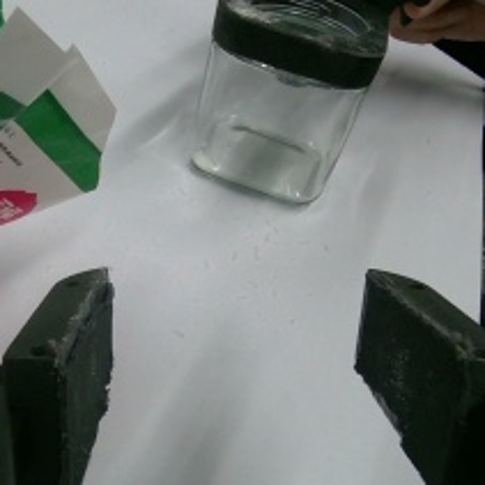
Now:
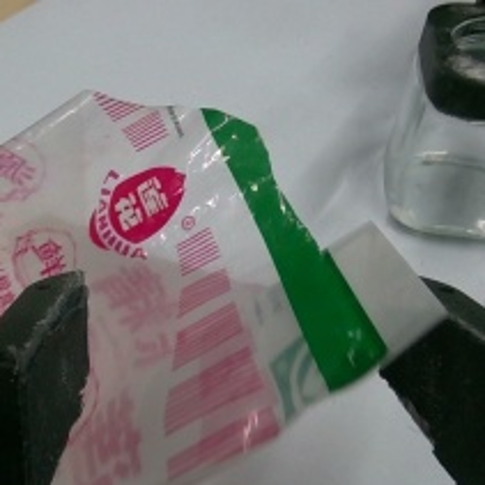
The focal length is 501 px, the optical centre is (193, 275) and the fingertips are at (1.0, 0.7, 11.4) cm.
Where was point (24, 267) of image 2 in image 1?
out of view
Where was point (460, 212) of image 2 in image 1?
[258, 171]
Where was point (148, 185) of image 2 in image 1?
out of view
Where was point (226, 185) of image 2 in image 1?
out of view
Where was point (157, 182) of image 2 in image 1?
out of view
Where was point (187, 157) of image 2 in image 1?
out of view
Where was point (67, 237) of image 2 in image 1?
out of view
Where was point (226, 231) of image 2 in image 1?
out of view
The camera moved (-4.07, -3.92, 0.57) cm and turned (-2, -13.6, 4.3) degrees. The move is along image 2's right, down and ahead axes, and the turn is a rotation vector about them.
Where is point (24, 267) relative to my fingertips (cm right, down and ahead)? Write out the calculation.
Match in image 1: out of view, so can't triangulate
Depth ≈ 13.1 cm
Right of the camera = (x − centre x) × depth ÷ focal length = (24 − 193) × 13.1 ÷ 501 = -4.4 cm
Down from the camera = (y − centre y) × depth ÷ focal length = (267 − 275) × 13.1 ÷ 501 = -0.2 cm
Offset = (right, down, depth) − fingertips = (-4.4, -0.2, 13.1) − (1.0, 0.7, 11.4) = (-5.4, -0.9, 1.7) cm
Would closing now pinch that exact spot? no
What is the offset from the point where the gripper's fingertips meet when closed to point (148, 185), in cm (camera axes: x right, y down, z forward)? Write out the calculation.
Match in image 1: out of view, so can't triangulate
Depth ≈ 12.9 cm
Right of the camera = (x − centre x) × depth ÷ focal length = (148 − 193) × 12.9 ÷ 501 = -1.2 cm
Down from the camera = (y − centre y) × depth ÷ focal length = (185 − 275) × 12.9 ÷ 501 = -2.3 cm
Offset = (right, down, depth) − fingertips = (-1.2, -2.3, 12.9) − (1.0, 0.7, 11.4) = (-2.2, -3.0, 1.5) cm
Would closing now pinch that exact spot? no
